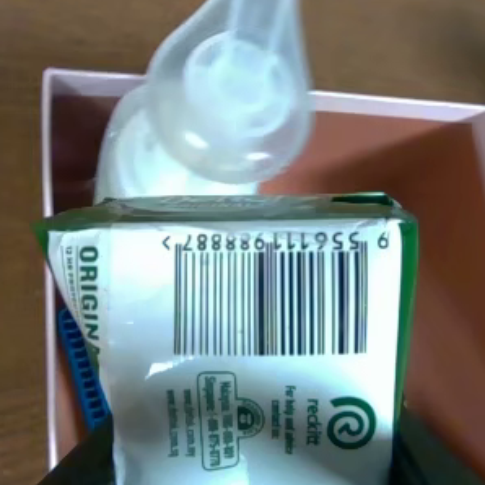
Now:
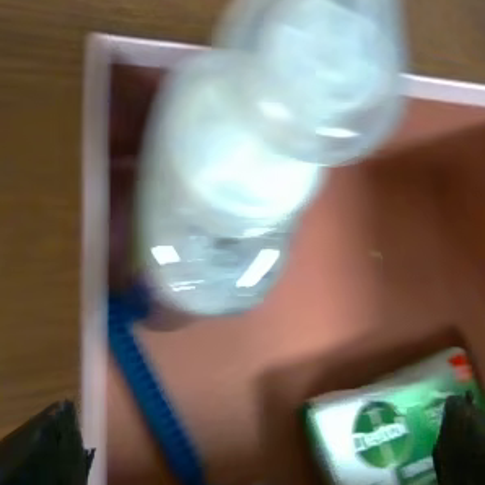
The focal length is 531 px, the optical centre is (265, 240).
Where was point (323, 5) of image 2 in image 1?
[234, 45]
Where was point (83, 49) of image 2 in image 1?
[41, 83]
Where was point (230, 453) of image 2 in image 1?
hidden
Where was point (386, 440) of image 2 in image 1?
hidden
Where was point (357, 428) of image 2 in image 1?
hidden
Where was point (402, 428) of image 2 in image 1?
hidden
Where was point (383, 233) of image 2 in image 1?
hidden
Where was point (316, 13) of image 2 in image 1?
[229, 53]
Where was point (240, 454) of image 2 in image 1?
hidden
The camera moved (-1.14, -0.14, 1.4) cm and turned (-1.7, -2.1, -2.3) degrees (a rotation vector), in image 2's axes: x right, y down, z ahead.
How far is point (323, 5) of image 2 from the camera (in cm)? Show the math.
Same point in image 1: (234, 45)
Lens distortion: small
With the camera's turn undone = (234, 45) rotated by (1.7, 2.1, 2.3) degrees = (261, 26)
Disparity in x = 261 - 323 = -62 px
Pixels from centre = 261 - 265 = -4 px
Depth = (focal length * move right - pixels from centre * move ahead) / disparity = (531 * (-1.14) - (-4) * 1.4) / (-62) = (-605.34 - (-5.6)) / (-62) = -599.74 / (-62) = 9.7 cm
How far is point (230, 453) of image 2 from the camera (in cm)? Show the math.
Same point in image 1: hidden, so can't triangulate
Depth by eye: about 23.8 cm
